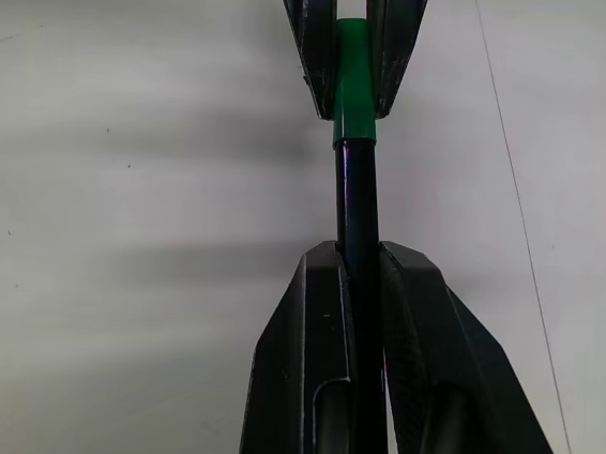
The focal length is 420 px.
Distance from camera to the cap at (352, 84): does it exceed 4cm? Answer: yes
Please report the distance between the lens and the slim dark marker at (354, 197). Answer in cm. Leave out the unit. Answer: 9.7
Depth of the point at (319, 18) from the viewer in cm? Leave out the unit. Answer: 9.5
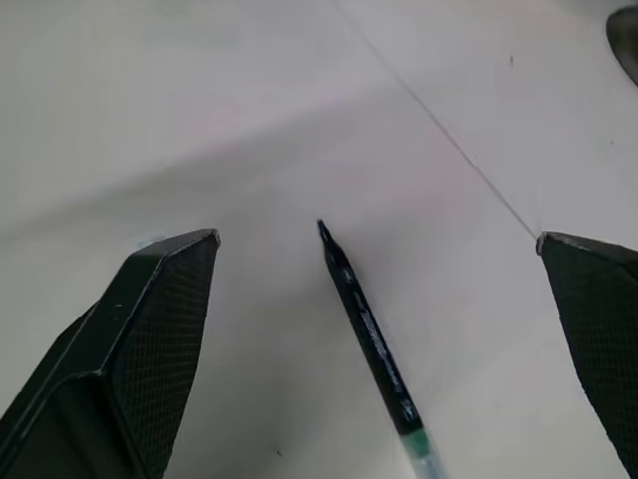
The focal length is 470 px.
Distance from camera to the point at (603, 417): does it exceed 5cm? Answer: yes
Please report the distance between the lens and the marker at (365, 339). Answer in cm. Leave out the unit. Answer: 22.0
Depth of the point at (613, 15) from the viewer in cm? Leave out the unit. Answer: 47.6
